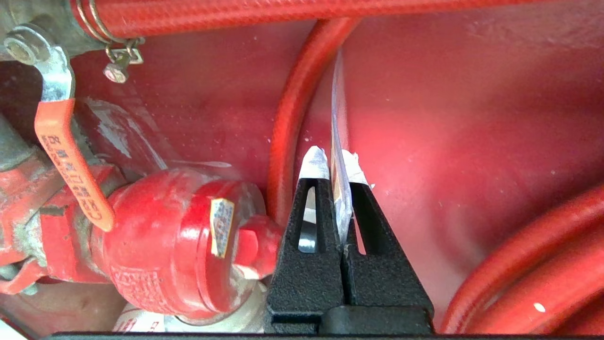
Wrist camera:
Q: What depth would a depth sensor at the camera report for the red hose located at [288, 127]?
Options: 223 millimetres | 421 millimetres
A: 223 millimetres
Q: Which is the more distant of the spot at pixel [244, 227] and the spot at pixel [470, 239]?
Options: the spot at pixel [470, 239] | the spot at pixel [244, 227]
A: the spot at pixel [470, 239]
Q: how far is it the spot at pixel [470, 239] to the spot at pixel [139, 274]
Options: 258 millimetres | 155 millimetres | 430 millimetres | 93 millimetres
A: 258 millimetres
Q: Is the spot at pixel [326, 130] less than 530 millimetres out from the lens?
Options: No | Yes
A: Yes
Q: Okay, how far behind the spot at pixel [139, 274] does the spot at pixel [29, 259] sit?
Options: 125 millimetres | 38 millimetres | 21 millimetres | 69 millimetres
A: 38 millimetres
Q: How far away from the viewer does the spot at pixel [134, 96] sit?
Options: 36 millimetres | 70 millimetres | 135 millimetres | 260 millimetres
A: 260 millimetres
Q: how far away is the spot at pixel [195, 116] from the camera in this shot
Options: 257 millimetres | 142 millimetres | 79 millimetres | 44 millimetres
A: 257 millimetres
